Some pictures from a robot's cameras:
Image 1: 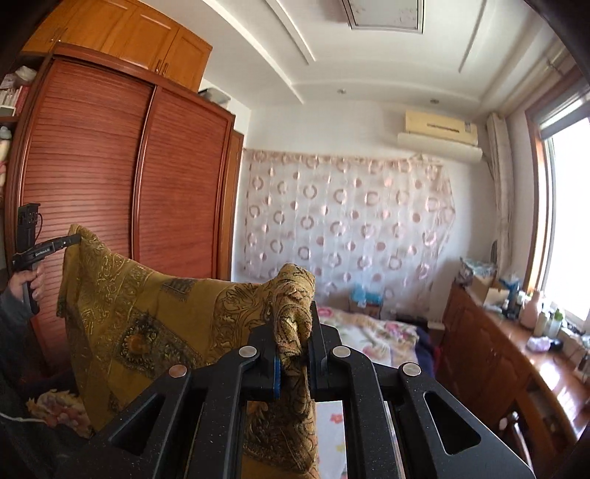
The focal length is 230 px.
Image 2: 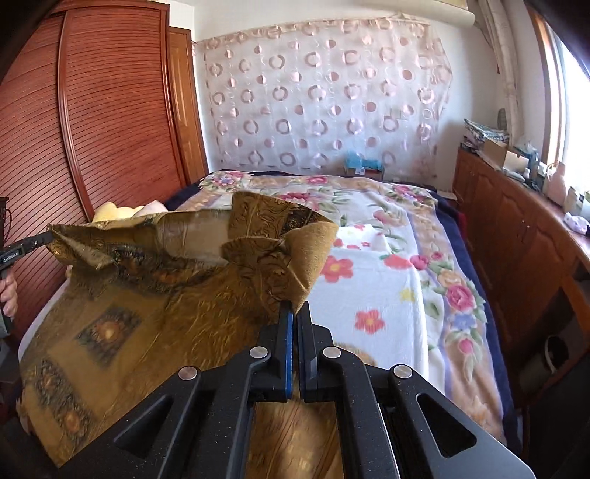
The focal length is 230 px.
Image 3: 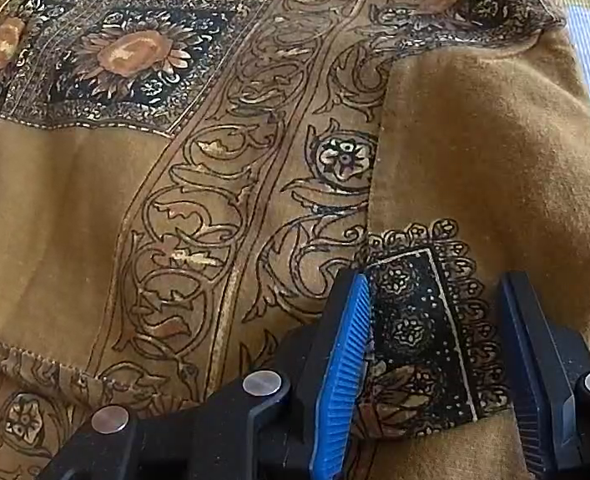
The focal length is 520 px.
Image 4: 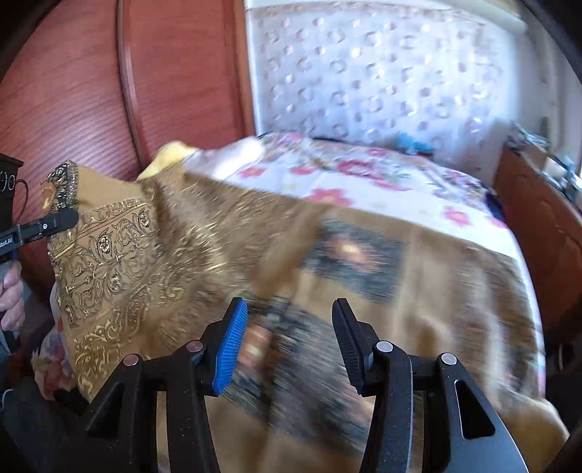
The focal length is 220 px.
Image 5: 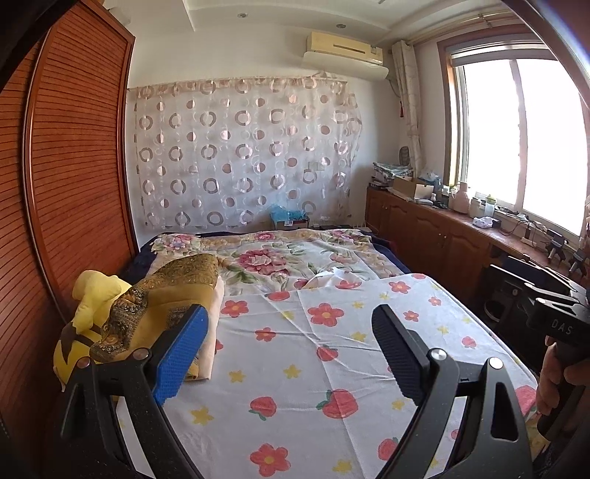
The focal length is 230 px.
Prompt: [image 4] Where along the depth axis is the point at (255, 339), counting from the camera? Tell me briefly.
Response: About 0.5 feet.

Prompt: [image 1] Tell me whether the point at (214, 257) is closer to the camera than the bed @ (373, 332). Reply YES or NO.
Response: NO

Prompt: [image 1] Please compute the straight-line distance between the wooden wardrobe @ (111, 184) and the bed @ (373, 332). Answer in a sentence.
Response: They're about 5.4 feet apart.

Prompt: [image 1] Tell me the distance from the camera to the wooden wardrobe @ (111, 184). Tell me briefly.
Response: Close to 2.5 feet.

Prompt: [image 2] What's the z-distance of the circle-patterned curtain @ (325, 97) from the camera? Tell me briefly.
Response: Close to 4.8 feet.

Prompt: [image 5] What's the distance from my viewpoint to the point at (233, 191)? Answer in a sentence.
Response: I'd estimate 6.2 feet.

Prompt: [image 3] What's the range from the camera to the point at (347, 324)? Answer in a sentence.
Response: That's 0.3 feet.

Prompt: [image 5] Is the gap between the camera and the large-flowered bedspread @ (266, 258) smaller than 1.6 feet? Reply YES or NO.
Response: NO

